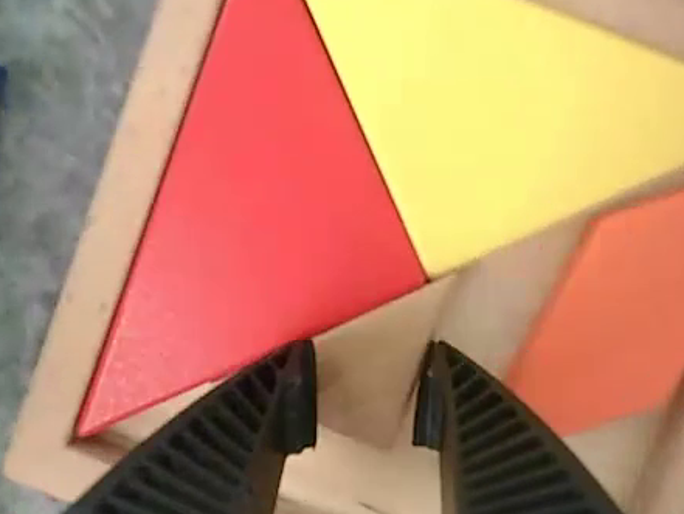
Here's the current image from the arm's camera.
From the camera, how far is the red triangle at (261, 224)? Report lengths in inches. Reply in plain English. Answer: The camera's distance to the red triangle at (261, 224) comes out to 5.0 inches.
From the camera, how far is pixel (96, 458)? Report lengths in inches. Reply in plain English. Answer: The camera's distance to pixel (96, 458) comes out to 5.2 inches.
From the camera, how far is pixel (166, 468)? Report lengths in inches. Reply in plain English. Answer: The camera's distance to pixel (166, 468) comes out to 3.7 inches.
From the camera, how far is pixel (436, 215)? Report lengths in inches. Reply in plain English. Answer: The camera's distance to pixel (436, 215) comes out to 4.9 inches.
